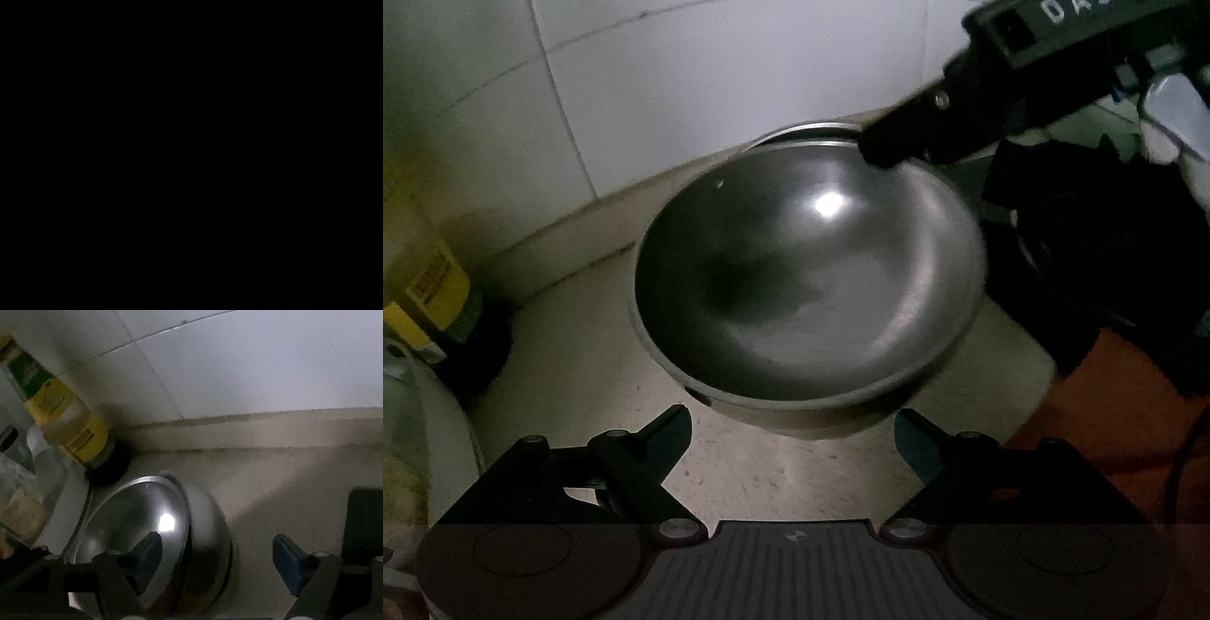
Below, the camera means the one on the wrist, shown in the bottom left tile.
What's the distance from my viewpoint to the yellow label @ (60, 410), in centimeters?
Roughly 34.0 cm from the viewpoint.
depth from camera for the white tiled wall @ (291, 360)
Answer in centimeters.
I'd estimate 25.1 cm.
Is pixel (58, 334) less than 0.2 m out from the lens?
No
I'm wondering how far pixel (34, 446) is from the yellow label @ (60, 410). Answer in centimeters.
About 17.6 cm apart.
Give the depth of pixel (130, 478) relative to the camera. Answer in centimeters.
The depth is 41.9 cm.
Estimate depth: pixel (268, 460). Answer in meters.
It's roughly 0.318 m from the lens.
